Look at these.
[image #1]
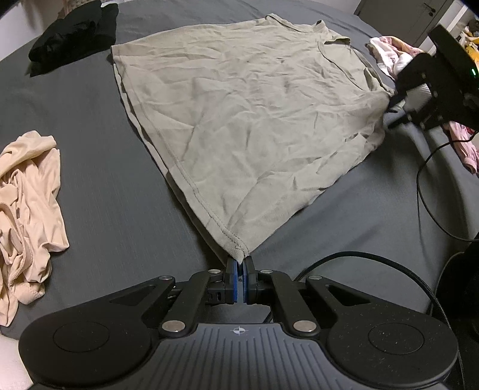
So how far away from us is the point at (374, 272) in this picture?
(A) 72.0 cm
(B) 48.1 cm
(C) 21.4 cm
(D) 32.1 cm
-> C
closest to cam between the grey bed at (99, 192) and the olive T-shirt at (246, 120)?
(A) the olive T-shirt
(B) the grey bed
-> B
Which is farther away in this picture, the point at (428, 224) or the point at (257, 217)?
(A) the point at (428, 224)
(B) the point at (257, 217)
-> A
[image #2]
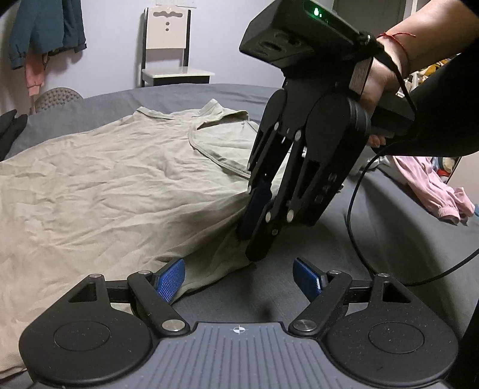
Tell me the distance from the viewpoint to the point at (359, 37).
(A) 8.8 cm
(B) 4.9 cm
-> A
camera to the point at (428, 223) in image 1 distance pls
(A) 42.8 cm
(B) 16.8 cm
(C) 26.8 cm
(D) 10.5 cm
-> C
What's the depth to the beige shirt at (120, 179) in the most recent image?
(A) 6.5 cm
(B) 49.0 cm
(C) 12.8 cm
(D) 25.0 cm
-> D
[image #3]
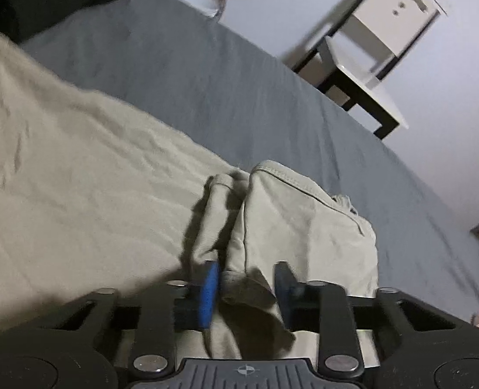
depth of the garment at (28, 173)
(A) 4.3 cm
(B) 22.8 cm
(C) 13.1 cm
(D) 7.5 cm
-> C
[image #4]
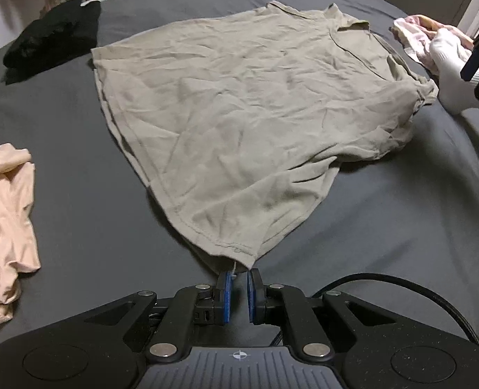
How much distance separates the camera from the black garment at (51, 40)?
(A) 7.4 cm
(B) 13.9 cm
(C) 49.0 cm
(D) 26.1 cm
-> D
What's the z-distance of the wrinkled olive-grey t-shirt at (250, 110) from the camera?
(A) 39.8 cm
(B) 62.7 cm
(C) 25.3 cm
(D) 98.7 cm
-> C
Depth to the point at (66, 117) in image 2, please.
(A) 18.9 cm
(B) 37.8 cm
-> B
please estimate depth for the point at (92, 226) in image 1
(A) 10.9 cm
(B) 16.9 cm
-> B
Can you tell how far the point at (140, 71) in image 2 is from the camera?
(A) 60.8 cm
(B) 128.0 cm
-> B
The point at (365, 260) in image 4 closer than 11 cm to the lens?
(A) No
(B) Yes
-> A
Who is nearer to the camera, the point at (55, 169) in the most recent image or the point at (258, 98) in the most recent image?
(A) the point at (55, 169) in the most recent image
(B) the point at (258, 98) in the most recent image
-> A
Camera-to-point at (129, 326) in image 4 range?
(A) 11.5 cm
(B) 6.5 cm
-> B
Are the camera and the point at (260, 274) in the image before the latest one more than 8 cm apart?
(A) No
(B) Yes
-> B
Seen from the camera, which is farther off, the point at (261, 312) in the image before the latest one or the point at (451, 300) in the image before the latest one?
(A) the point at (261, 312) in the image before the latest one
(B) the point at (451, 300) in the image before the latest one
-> B
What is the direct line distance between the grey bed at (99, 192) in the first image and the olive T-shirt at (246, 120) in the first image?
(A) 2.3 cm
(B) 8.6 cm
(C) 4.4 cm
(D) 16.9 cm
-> D
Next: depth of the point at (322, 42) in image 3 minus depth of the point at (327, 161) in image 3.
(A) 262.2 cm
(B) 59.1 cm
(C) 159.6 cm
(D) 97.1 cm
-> D
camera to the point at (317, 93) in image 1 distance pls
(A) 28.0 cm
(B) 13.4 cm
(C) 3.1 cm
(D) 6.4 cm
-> A
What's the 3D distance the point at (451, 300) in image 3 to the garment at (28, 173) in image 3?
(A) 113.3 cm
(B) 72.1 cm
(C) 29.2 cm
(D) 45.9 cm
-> D
